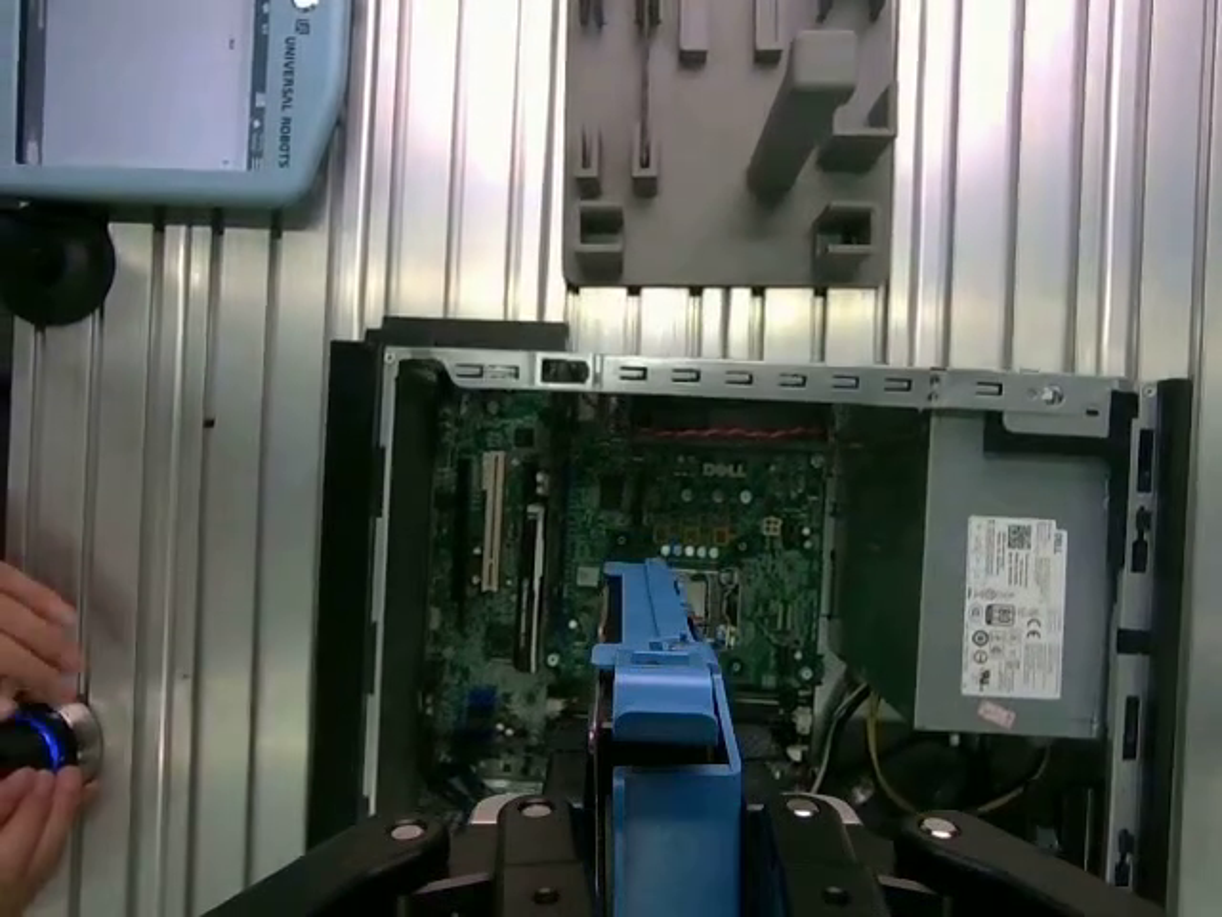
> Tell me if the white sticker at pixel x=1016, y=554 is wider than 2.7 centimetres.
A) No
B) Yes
B
